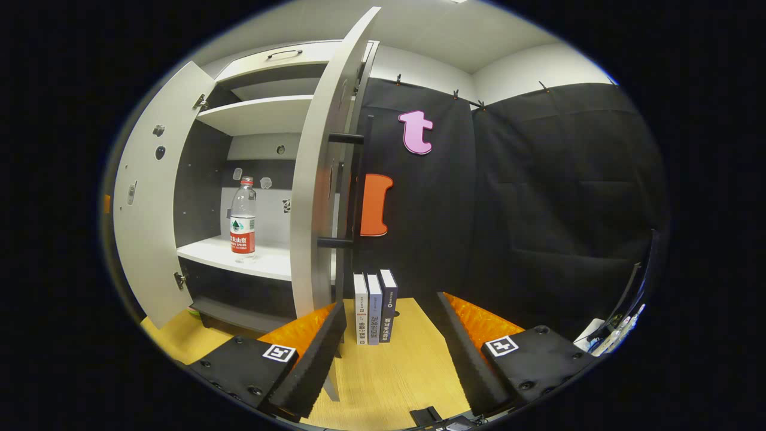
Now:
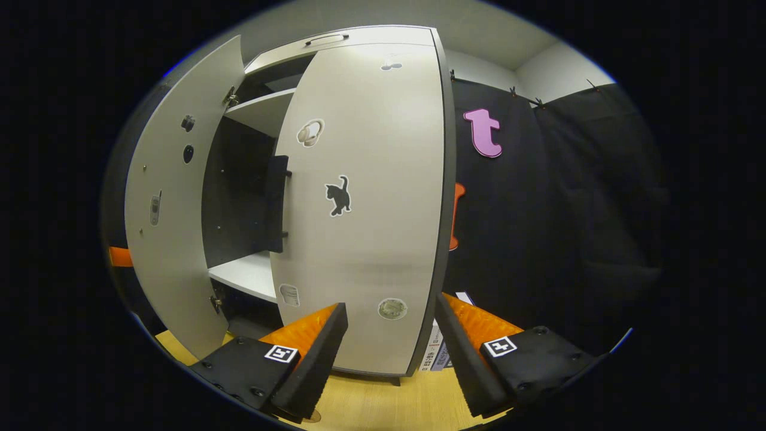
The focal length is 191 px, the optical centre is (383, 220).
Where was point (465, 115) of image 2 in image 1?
[400, 116]
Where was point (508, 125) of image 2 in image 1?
[442, 125]
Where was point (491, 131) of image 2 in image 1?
[423, 131]
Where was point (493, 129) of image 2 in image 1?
[425, 129]
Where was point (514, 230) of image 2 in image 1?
[441, 220]
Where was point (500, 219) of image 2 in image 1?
[427, 210]
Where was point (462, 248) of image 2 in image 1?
[390, 234]
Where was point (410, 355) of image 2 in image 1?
hidden
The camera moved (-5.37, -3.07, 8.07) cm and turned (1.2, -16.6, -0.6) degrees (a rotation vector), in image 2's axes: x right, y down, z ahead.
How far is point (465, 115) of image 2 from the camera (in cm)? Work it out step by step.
In image 1: (400, 116)
Lens distortion: too large to triangulate
Estimated depth ≈ 72.8 cm
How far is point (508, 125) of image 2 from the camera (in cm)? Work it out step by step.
In image 1: (442, 125)
Lens distortion: too large to triangulate
Estimated depth ≈ 70.2 cm
